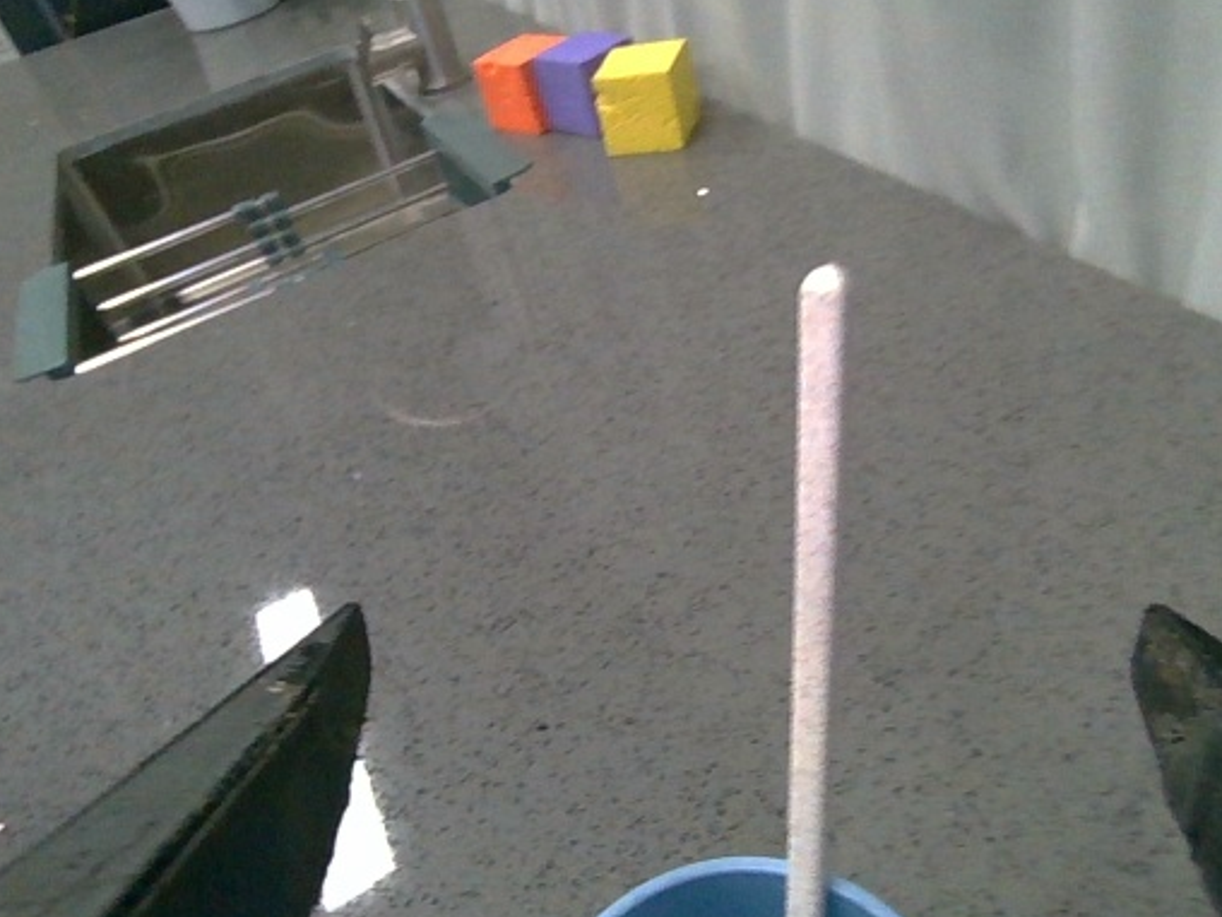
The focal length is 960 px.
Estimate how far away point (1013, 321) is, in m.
0.472
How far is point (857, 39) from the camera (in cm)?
58.9
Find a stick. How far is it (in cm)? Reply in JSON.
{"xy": [823, 290], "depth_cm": 13.6}
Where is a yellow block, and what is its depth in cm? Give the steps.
Position in the image: (645, 80)
Opposite edges: (637, 43), (656, 149)
Apparent size = √((656 - 637)² + (149 - 43)²) = 108 px
True size ≈ 8.4 cm
Distance = focal length × true size / apparent size = 960 × 8.4 / 108 = 74.7 cm
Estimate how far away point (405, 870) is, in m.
0.309
